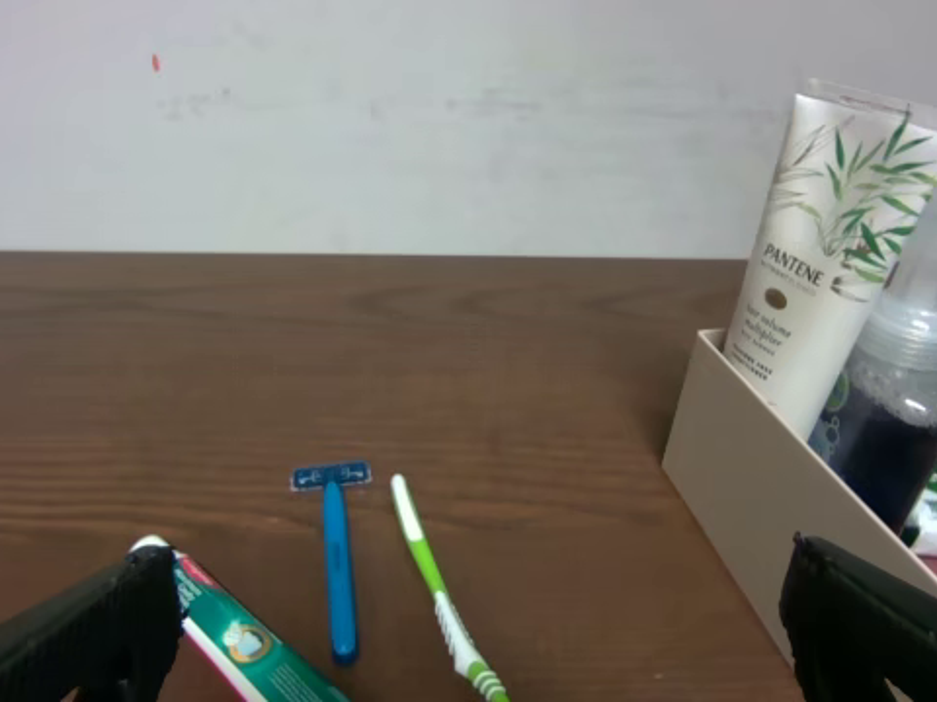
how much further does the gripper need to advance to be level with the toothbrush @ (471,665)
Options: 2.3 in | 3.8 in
3.8 in
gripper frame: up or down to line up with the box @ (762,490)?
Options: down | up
down
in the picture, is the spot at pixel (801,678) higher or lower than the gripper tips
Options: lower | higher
lower
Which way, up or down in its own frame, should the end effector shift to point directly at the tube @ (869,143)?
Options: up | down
up
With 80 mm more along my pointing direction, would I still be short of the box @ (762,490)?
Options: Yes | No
Yes
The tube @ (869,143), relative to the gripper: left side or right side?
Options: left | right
right
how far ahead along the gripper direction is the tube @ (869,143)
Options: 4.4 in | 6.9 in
6.9 in
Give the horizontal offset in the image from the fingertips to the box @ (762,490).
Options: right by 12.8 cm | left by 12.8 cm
right by 12.8 cm
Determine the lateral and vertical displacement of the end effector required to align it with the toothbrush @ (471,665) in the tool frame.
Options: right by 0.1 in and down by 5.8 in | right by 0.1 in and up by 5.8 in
right by 0.1 in and down by 5.8 in
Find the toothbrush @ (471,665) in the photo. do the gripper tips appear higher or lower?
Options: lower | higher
higher
